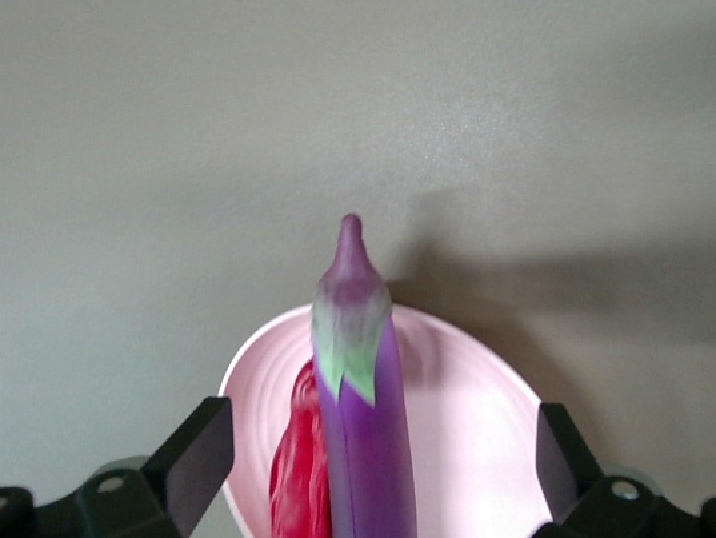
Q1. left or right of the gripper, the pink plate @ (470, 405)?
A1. right

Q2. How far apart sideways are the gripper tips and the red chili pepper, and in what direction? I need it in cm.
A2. left by 5

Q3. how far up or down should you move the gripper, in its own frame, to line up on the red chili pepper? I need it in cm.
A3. down by 7

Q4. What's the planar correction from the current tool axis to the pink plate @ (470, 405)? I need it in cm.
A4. right by 3, then down by 3

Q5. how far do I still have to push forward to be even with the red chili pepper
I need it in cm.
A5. 8

